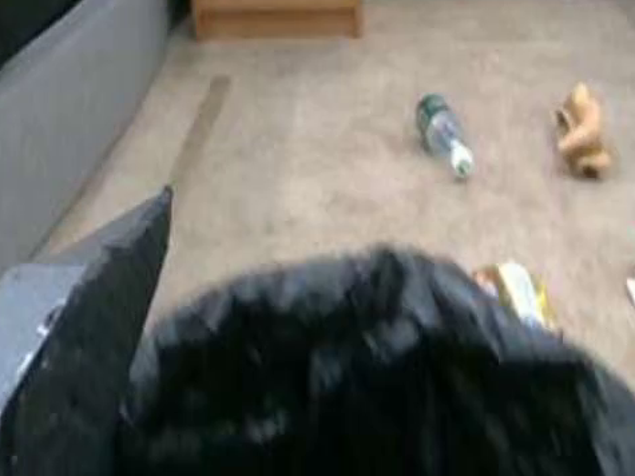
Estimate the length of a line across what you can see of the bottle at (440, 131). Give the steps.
True span ≈ 14.9 cm
Endpoints: (425, 95), (460, 178)
Apparent span = sqrt((460 - 425)^2 + (178 - 95)^2) = 90 px
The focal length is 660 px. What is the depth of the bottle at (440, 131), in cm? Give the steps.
Distance from the camera = focal length * true span / apparent span = 660 * 14.9 / 90 = 109.3 cm
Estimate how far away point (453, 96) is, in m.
1.317
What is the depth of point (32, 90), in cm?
89.8
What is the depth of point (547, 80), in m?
1.374
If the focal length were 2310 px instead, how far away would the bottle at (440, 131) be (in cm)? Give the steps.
Distance from the camera = focal length * true span / apparent span = 2310 * 14.9 / 90 = 382.4 cm
